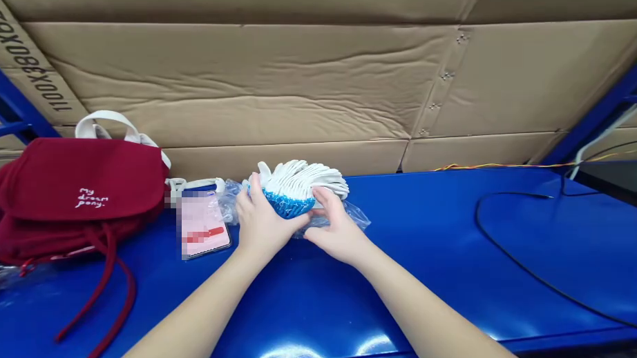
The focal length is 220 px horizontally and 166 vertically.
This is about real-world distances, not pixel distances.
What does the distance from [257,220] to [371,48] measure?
41.2cm

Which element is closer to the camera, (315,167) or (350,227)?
(350,227)

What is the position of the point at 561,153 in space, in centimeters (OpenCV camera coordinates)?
(66.7, -10.1, 67.6)

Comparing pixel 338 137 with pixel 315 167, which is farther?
pixel 338 137

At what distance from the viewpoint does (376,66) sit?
379 millimetres

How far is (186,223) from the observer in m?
0.42

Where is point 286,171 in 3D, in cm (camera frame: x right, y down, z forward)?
(-6.1, -1.9, 39.5)

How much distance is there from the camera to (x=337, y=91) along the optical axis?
408 mm

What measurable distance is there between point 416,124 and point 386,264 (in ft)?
1.28

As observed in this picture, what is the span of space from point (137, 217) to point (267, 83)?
1.261ft

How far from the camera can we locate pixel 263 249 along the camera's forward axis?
0.984 feet

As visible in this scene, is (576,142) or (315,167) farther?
(576,142)

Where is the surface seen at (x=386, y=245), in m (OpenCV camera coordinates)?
(0.118, 0.154, 0.422)

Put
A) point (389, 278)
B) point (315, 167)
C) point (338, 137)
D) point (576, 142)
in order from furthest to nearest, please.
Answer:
point (576, 142) → point (338, 137) → point (315, 167) → point (389, 278)

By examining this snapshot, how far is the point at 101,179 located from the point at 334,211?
38.1 centimetres

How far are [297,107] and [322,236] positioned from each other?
0.32 meters

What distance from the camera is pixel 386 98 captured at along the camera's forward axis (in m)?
0.43

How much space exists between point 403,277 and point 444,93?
1.472ft

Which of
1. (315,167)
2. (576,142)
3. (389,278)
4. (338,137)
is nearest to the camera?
(389,278)

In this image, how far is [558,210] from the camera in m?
0.50

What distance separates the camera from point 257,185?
321 millimetres

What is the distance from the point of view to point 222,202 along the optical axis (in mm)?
402

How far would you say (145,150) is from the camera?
0.37 meters
